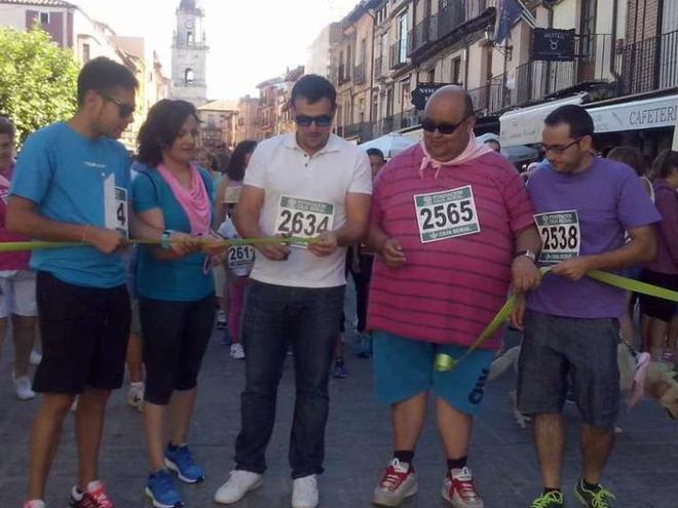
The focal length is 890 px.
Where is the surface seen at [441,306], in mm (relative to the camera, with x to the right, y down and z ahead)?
(486, 249, 4239)

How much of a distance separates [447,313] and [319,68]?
68994 mm

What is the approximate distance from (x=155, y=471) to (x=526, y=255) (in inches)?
81.7

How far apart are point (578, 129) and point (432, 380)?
1.42m

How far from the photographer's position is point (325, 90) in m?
4.24

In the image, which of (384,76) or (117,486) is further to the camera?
(384,76)

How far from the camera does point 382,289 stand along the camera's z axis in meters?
4.43

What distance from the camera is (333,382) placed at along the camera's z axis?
7.29 m

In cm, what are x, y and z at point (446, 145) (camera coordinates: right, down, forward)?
(51, -52, 422)

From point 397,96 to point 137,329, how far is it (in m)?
39.2

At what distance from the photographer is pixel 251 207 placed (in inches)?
171

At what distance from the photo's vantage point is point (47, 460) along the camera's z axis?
386cm

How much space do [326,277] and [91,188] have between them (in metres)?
1.20

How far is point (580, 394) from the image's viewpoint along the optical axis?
420 centimetres

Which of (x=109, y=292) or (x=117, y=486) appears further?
(x=117, y=486)

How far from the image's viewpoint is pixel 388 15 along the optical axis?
46.5 m

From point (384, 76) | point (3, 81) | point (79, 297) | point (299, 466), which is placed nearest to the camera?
point (79, 297)

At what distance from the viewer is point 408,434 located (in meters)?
4.52

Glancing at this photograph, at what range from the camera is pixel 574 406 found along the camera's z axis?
662 cm

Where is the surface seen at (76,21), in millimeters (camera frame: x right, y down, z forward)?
(-17775, -15796, 59553)

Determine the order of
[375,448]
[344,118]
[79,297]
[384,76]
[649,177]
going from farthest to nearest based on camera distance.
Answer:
[344,118] > [384,76] > [649,177] > [375,448] > [79,297]

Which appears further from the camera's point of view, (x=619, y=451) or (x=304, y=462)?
(x=619, y=451)

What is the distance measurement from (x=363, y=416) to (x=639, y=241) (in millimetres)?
2705
